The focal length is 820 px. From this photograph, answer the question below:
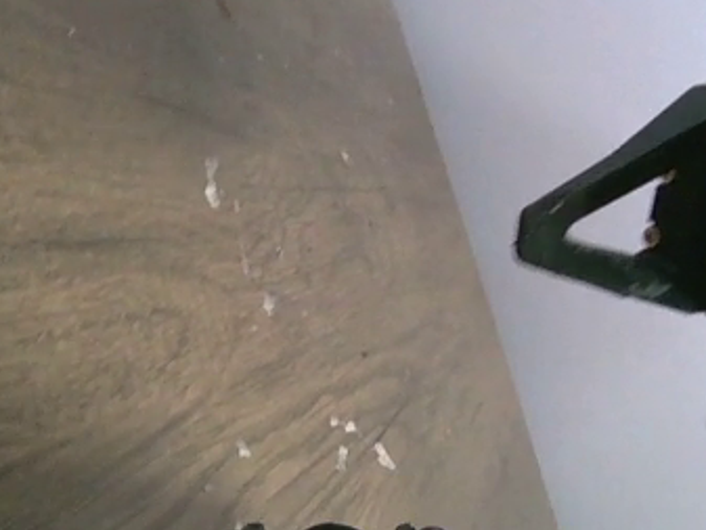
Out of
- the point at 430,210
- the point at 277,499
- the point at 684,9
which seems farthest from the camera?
the point at 684,9

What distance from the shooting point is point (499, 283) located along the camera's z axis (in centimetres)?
78.1

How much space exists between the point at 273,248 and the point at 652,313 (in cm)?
54.1

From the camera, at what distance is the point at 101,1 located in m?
0.24

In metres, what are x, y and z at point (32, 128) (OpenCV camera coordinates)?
(-0.074, -0.031, 0.188)

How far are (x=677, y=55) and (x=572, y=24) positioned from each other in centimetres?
9.5

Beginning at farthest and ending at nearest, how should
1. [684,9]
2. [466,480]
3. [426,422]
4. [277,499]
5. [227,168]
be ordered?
[684,9] > [466,480] > [426,422] > [227,168] > [277,499]

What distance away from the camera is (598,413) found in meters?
0.78

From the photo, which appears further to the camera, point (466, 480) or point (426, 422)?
point (466, 480)

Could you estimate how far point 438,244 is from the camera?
0.61 meters

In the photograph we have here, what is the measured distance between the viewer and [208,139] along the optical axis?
280 mm

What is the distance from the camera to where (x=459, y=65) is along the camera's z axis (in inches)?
30.42

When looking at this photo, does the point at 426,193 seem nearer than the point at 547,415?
Yes

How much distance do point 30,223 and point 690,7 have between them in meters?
0.69

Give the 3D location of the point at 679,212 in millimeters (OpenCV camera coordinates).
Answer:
(91, -14, 231)

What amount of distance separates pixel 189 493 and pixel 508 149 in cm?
61.8

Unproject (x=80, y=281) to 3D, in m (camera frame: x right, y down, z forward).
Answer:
(-0.063, 0.004, 0.188)

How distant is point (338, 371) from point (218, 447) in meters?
0.11

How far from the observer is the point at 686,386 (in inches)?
29.69

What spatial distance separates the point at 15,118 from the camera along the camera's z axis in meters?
0.18

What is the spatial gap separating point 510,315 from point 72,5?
0.61m

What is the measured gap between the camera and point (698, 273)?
0.772 feet

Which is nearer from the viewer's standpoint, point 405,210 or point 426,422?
point 426,422
